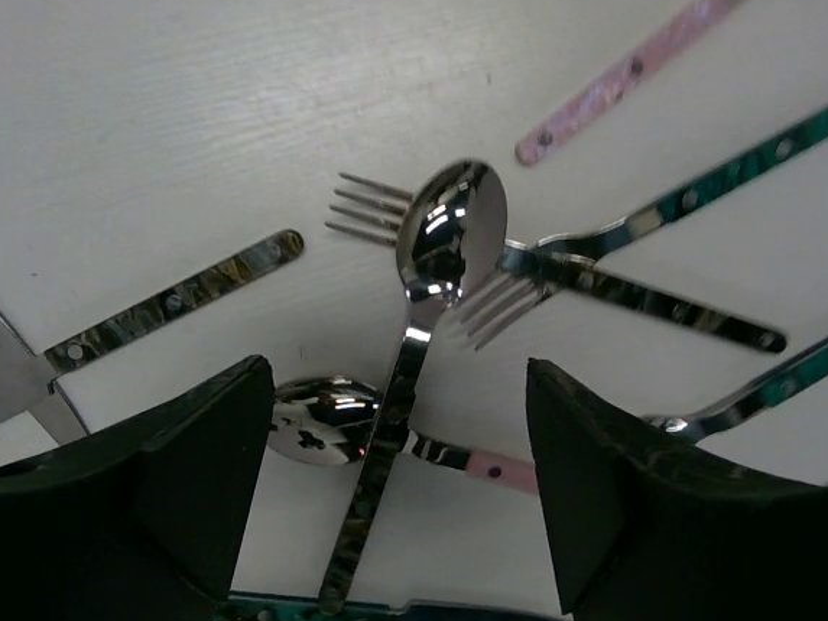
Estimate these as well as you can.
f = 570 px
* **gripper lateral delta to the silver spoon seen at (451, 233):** Right by 1.8 cm
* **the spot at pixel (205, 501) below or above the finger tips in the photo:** Below
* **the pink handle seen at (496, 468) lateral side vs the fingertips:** Right
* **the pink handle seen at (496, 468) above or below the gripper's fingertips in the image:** Below
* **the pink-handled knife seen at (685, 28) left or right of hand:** Right
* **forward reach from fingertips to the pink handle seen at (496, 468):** 2.7 cm
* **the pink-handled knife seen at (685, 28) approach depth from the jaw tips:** 15.2 cm
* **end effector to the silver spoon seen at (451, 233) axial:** 7.9 cm
